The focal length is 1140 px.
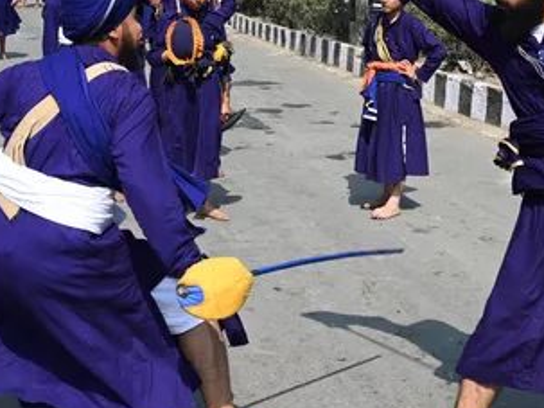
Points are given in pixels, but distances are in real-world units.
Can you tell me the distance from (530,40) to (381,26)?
401 centimetres

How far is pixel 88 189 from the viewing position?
354cm

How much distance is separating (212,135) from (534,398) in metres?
3.50

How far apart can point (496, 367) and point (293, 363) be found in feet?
4.64

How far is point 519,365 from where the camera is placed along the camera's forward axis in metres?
3.45

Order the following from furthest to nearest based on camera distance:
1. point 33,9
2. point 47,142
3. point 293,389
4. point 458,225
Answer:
point 33,9, point 458,225, point 293,389, point 47,142

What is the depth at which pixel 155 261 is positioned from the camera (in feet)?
12.3

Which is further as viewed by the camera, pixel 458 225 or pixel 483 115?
pixel 483 115

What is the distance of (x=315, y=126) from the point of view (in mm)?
11061

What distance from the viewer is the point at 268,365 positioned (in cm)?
472

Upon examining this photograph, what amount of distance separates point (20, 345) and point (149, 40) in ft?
13.2

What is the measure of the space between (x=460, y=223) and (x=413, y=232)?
41 centimetres

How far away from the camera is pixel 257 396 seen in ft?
14.5

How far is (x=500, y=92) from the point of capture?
11.0m

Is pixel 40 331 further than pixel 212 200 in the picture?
No

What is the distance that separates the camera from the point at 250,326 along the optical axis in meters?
5.19

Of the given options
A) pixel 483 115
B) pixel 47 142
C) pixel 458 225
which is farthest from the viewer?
pixel 483 115

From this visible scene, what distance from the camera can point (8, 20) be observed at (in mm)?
16457

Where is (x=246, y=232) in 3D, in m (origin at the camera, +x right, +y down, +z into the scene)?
(-0.15, 0.17, 6.95)

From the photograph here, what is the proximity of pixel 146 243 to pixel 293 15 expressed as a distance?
17123 millimetres

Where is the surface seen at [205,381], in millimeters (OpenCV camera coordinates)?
(-214, 579, 3779)

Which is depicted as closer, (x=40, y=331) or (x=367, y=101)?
(x=40, y=331)

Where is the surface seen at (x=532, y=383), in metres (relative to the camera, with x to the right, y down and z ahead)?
(0.79, 0.55, 3.44)
